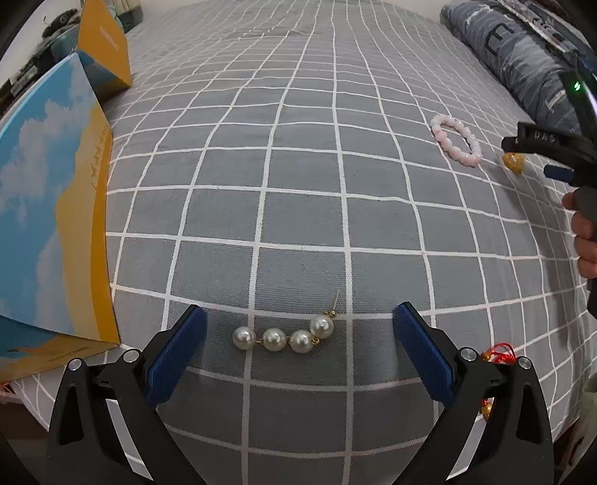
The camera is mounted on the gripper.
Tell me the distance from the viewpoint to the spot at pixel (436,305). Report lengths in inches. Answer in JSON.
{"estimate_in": 4.5}
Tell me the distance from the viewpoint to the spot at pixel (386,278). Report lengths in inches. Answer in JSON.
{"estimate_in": 4.8}
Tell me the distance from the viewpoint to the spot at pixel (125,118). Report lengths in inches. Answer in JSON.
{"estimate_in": 7.5}
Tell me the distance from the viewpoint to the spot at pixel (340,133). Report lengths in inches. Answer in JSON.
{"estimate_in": 6.7}
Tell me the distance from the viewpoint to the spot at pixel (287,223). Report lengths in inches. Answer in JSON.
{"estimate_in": 5.3}
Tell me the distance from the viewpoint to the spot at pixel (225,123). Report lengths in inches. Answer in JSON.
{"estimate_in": 6.9}
